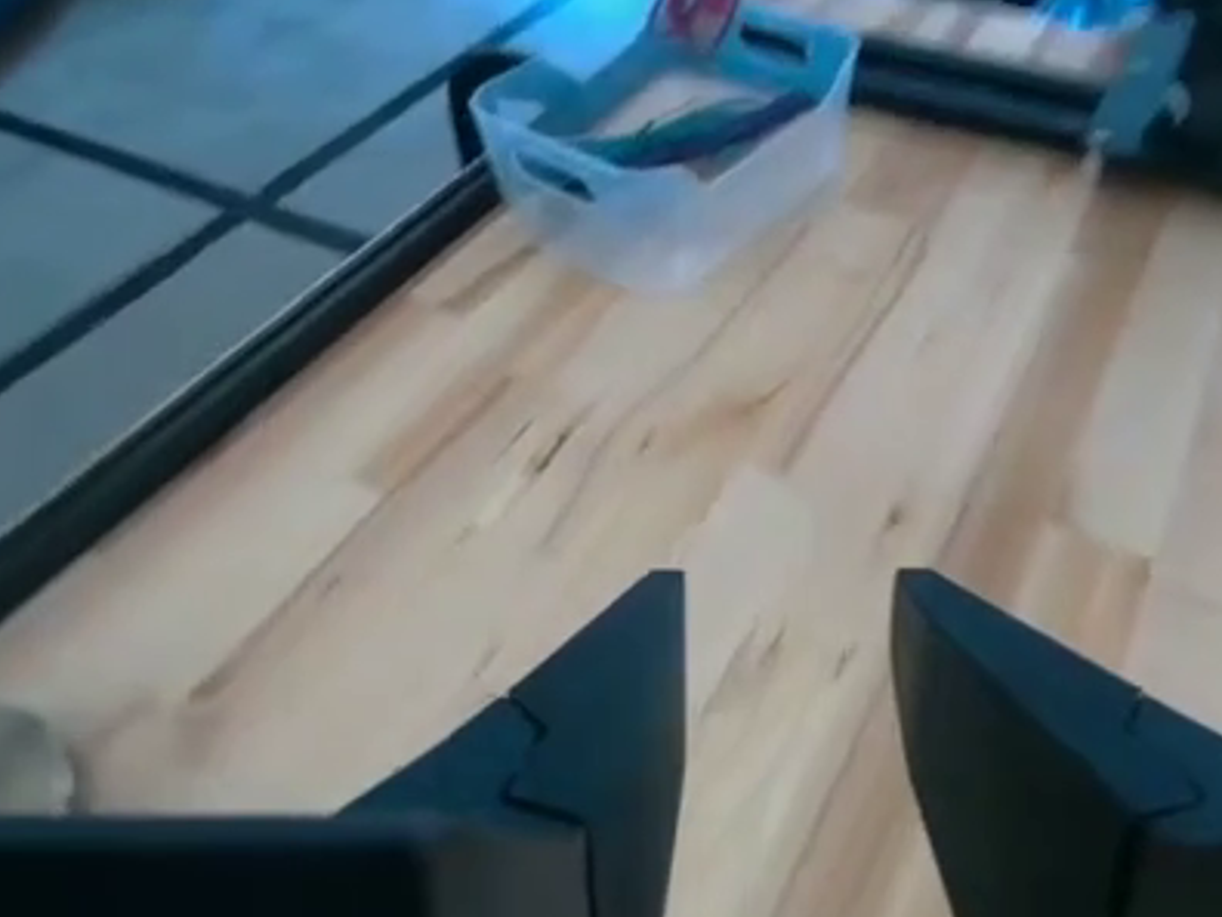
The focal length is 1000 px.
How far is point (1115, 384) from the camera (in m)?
0.481
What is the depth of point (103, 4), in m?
2.996
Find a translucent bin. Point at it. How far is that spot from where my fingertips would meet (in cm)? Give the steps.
Where the fingertips would meet: at (796, 623), depth ≈ 11.0 cm
Translucent bin: at (640, 223), depth ≈ 50.2 cm
Forward = object depth − fingertip depth = 50.2 − 11.0 = 39.2 cm
Right of the fingertips ≈ -4.2 cm
Down from the fingertips ≈ -13.2 cm
Straight-line distance = √(forward² + right² + down²) = √(39.2² + (-4.2)² + (-13.2)²) = 41.6 cm
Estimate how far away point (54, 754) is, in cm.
34.7
